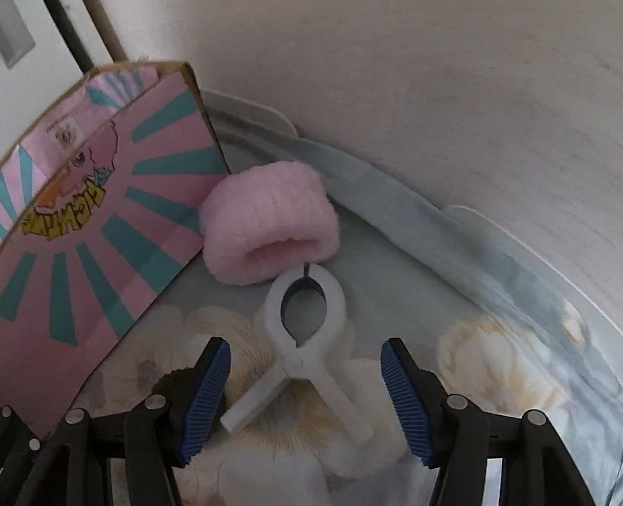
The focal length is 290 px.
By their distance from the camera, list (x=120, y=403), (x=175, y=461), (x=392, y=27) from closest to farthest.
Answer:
(x=175, y=461), (x=392, y=27), (x=120, y=403)

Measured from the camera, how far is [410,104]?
12.1 cm

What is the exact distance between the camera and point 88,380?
13.8 centimetres

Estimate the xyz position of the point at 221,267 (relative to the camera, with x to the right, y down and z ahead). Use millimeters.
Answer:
(-44, 7, 141)

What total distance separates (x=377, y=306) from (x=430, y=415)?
7.8cm

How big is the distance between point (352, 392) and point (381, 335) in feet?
0.102

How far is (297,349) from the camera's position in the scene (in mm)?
126

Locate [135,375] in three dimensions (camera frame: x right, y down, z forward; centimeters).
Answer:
(-10.3, 7.1, 13.8)

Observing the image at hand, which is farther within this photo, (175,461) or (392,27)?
(392,27)

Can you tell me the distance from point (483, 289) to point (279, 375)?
0.365 ft

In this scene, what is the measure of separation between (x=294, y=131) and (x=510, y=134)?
0.140 metres

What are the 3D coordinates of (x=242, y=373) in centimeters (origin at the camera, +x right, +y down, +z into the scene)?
(-3.4, 5.9, 13.4)

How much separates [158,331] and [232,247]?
7.3cm

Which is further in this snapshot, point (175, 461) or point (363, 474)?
point (363, 474)

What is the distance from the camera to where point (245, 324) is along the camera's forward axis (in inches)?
5.77

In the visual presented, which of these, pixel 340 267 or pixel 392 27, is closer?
pixel 392 27

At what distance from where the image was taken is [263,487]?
0.105 m

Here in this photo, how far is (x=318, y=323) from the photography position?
14.3 centimetres

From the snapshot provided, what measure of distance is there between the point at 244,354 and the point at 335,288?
0.056m

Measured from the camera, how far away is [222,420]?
0.386ft

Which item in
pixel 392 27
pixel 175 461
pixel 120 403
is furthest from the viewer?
pixel 120 403

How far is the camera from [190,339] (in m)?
0.146

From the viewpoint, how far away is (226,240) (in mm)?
132
